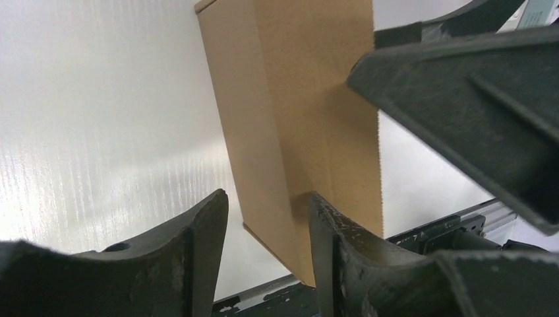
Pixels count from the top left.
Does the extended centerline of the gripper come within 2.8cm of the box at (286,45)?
No
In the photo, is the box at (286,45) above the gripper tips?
Yes.
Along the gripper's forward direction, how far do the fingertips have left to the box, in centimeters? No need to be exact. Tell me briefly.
3cm along the approach axis.
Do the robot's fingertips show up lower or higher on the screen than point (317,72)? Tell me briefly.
The robot's fingertips are lower in the photo.
